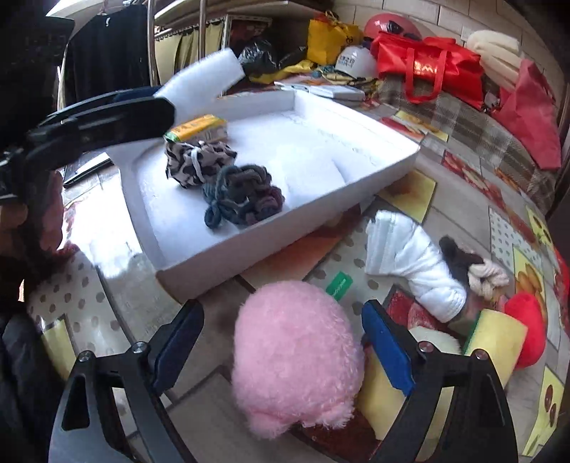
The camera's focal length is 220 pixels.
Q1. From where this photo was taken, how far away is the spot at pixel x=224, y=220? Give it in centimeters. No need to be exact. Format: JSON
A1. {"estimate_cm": 17}

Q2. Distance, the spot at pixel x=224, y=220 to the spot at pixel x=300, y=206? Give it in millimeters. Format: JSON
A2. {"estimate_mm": 68}

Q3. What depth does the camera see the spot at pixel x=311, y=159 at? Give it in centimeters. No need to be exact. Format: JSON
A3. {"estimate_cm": 23}

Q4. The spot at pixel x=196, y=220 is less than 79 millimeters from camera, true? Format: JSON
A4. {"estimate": false}

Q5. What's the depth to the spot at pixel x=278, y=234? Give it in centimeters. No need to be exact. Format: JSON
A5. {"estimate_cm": 14}

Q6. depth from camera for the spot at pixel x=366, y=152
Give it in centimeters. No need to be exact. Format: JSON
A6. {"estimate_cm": 27}

